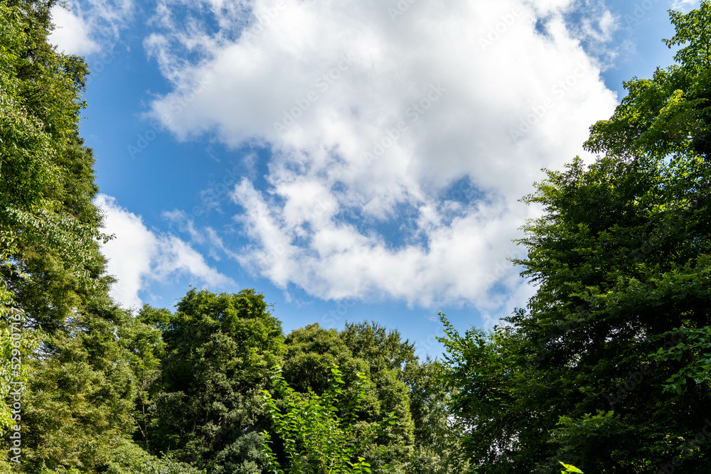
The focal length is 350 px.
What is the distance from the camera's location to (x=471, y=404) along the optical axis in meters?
9.59

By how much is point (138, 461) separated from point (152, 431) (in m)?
8.14

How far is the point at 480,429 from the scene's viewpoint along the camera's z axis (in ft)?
32.4

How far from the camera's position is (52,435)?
12.5 m

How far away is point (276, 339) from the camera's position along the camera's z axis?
29109 millimetres

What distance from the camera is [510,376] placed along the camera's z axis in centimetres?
996

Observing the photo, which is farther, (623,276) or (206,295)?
(206,295)

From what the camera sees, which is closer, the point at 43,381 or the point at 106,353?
the point at 43,381

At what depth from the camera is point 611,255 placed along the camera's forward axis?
8.52m

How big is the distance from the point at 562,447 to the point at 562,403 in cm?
95

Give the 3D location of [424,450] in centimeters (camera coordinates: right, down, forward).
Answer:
(534, 1642, 2716)

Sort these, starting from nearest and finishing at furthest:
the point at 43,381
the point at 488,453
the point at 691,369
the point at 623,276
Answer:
the point at 691,369 → the point at 623,276 → the point at 488,453 → the point at 43,381

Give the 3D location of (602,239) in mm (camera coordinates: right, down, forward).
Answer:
(6018, 52, 8594)

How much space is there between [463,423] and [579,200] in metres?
7.25

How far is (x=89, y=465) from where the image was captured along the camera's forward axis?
15641mm

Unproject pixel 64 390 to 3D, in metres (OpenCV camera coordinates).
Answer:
(-11.10, 5.86, 13.45)

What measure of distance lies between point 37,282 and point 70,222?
19.0ft

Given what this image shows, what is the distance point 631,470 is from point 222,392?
24.2m

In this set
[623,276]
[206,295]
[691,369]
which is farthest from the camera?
[206,295]

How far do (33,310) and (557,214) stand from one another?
19100 millimetres

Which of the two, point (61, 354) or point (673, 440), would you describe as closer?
point (673, 440)

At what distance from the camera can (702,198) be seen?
310 inches

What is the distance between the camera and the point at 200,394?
24.6 metres
